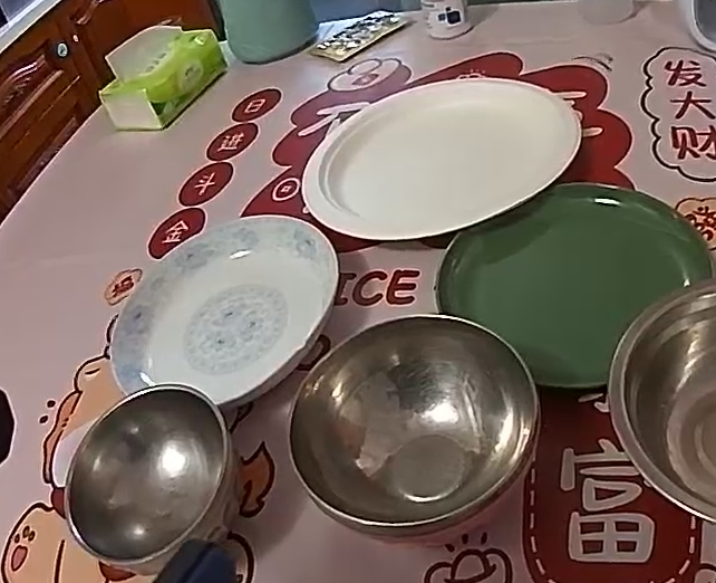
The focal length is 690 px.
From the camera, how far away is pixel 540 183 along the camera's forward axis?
46.7cm

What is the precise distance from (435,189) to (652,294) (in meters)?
0.204

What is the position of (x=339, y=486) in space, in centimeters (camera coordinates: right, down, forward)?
(-1.1, 9.3, 32.0)

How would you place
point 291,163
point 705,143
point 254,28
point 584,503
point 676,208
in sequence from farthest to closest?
point 254,28
point 291,163
point 705,143
point 676,208
point 584,503

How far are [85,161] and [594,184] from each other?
60.6cm

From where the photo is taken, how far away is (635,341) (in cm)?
32.5

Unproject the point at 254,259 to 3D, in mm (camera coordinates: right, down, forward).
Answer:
(-80, -25, 524)

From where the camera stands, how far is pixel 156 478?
377 millimetres

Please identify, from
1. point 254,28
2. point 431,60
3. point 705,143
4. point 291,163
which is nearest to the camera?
point 705,143

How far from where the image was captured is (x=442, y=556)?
33.0cm

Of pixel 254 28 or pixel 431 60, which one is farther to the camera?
pixel 254 28

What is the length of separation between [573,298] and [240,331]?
23.1cm

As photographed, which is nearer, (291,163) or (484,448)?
(484,448)

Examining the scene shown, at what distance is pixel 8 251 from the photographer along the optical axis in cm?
69.6

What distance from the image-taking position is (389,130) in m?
0.616

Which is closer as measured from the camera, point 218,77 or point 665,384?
point 665,384

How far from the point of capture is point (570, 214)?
1.485ft

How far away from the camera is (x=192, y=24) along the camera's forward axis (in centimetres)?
92.7

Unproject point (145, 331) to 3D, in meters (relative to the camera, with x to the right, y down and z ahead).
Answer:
(-0.162, 0.027, 0.499)

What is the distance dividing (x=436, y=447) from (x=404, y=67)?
47.9cm

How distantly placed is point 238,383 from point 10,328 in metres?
0.299

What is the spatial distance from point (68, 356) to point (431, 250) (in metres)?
0.312

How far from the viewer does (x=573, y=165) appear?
1.688 ft
